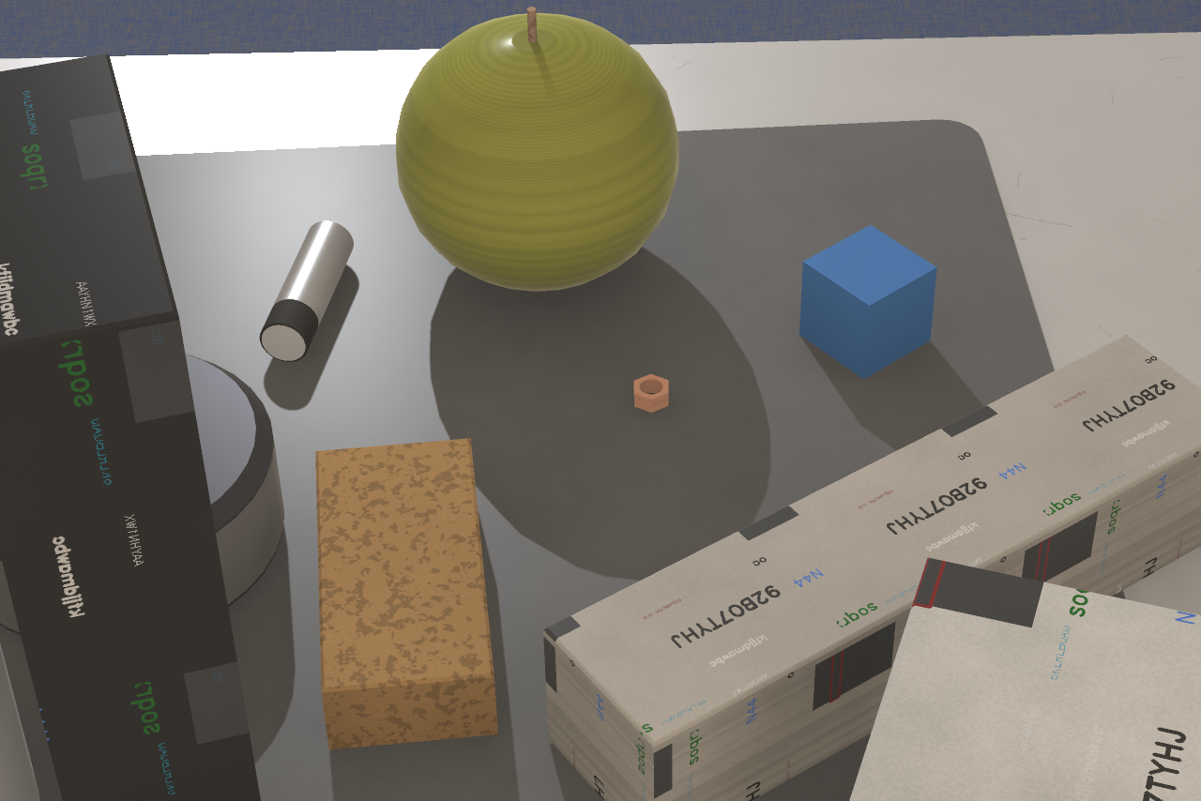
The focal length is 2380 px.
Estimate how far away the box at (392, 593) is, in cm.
57.3
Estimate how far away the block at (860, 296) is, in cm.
71.7
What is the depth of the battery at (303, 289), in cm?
69.4
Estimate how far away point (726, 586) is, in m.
0.555
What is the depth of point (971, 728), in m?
0.489
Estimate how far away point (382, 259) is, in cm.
71.9
